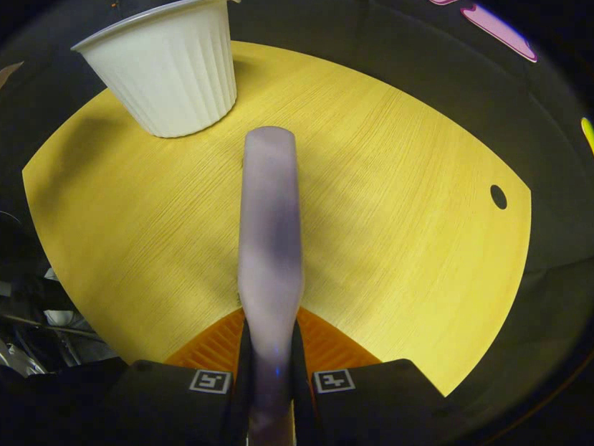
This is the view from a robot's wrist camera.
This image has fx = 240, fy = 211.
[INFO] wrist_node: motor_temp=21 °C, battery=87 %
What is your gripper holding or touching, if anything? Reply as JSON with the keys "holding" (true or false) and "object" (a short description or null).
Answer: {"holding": true, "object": "long, smooth, pale purple-grey object, like a handle"}
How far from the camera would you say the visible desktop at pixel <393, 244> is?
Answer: 211 millimeters
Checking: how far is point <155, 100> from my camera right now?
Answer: 162 millimeters
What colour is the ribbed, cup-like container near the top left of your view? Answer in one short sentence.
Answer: The ribbed container is white.
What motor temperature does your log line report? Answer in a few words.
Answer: 21 °C
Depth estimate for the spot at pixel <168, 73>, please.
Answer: 138 millimeters
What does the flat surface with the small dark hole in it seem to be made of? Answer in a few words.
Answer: Wood, or a wood-grain laminate.
